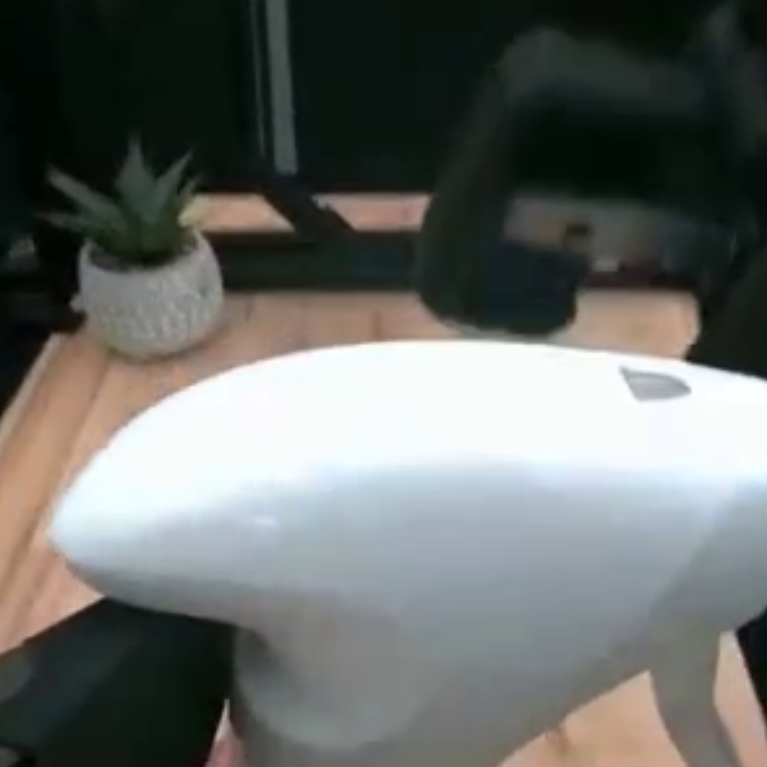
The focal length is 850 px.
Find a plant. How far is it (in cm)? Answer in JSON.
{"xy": [129, 223], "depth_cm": 54.0}
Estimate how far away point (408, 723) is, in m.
0.085
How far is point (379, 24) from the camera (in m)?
1.288
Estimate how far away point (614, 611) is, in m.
0.078
